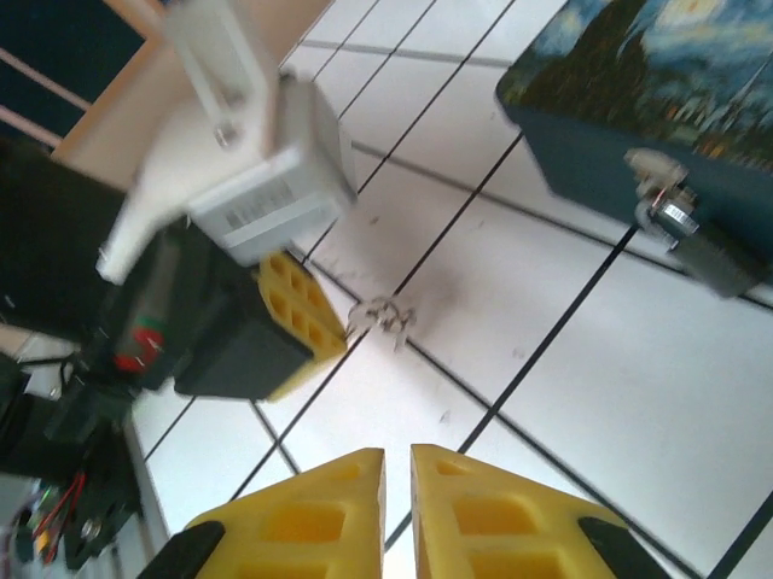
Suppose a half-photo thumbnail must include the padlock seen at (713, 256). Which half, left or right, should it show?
right
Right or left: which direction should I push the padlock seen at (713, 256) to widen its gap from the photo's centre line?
right
